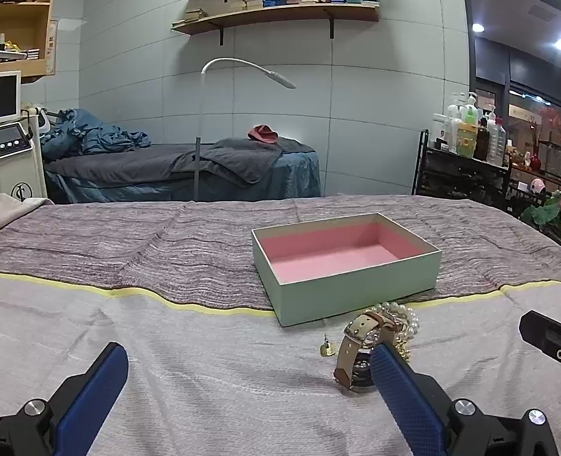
Operator: I'd like the distance from the camera to pixel (x=210, y=297). Answer in centimetres. Spell it out.
Robot: thirty-two centimetres
Operator: I'd like the distance from the camera to pixel (x=60, y=46). Answer in centimetres. Spell it out.
Robot: one hundred eighty-three centimetres
Operator: I'd like the distance from the camera to pixel (x=120, y=401). Answer in centimetres. Spell it out.
Robot: seventeen centimetres
Operator: I'd like the distance from the camera to pixel (x=325, y=401). Answer in centimetres. Spell it out.
Robot: nineteen centimetres
